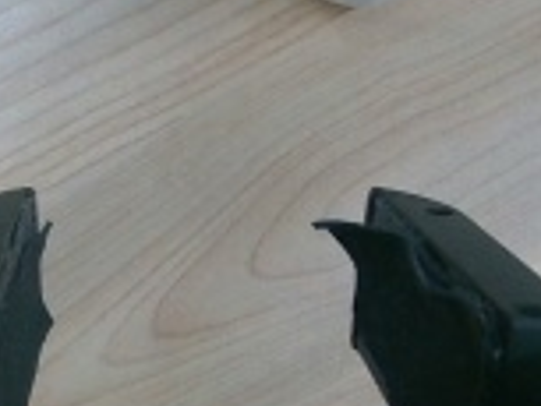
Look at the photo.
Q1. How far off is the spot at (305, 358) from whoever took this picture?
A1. 20.8cm

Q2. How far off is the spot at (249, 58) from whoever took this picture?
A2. 21.0cm

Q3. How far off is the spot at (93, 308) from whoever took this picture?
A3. 20.0cm

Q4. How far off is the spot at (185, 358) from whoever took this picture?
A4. 20.3cm

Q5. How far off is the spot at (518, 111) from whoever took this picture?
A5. 22.0cm

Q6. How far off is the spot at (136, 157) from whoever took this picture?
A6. 20.4cm

